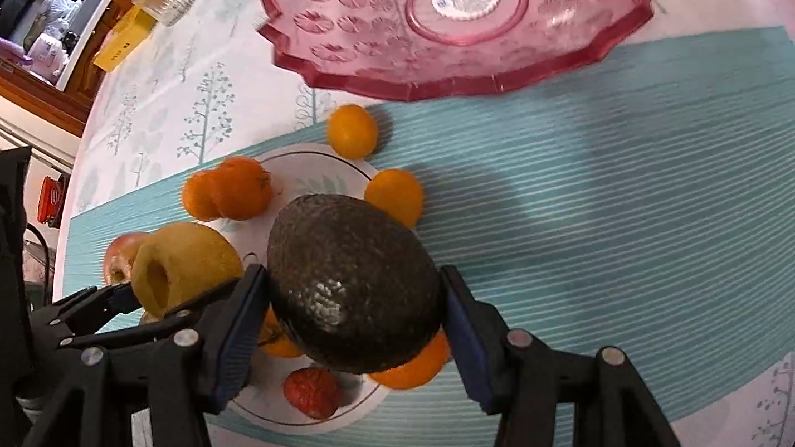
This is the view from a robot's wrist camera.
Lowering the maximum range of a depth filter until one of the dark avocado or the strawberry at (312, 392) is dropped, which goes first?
The strawberry
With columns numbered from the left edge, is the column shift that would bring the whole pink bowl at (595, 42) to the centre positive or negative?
Negative
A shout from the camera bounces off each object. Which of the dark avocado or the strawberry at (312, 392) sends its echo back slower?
The strawberry
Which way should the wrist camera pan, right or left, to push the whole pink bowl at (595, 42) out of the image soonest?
Left
